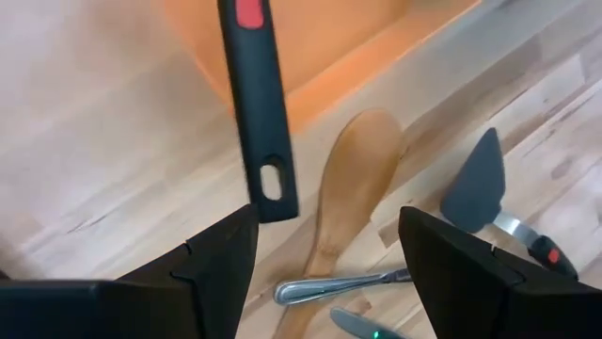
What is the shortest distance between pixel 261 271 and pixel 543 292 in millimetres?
226

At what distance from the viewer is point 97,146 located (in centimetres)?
19.8

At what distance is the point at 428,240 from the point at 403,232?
1.6 cm

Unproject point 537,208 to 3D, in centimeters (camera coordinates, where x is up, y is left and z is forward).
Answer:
(-4.3, -27.8, 35.7)

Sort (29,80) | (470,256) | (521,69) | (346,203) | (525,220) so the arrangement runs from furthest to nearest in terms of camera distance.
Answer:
(525,220) → (521,69) → (346,203) → (29,80) → (470,256)

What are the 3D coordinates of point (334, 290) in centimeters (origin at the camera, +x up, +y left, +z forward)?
(-10.6, -2.8, 27.4)

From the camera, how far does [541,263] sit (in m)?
0.349

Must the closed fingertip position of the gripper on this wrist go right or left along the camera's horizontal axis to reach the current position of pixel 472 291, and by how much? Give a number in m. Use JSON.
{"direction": "right", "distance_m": 0.028}

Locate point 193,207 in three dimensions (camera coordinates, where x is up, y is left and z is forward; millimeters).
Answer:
(-26, 82, 226)

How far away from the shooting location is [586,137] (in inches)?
14.25

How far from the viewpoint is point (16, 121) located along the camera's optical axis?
0.181 metres

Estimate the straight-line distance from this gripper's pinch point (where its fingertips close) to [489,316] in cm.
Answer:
5.6

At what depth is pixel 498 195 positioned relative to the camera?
0.322 meters

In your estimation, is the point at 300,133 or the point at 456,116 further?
the point at 456,116

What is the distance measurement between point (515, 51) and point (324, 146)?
224mm

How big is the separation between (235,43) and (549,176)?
392 mm

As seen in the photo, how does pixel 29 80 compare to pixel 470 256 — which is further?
pixel 29 80

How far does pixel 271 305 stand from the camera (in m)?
0.263

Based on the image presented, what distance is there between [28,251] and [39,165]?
0.191 ft

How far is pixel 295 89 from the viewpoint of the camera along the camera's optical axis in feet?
0.771

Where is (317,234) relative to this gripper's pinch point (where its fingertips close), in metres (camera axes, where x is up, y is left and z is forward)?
(-0.034, -0.002, 0.152)

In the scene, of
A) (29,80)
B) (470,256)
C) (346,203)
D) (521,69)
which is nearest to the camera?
(470,256)

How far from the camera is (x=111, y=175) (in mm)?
204

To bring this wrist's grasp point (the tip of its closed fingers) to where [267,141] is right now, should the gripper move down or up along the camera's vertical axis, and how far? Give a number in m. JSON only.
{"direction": "up", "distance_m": 0.034}

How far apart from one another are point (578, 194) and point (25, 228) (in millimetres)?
555

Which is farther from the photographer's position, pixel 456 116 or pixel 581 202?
pixel 581 202

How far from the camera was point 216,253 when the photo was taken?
0.070 meters
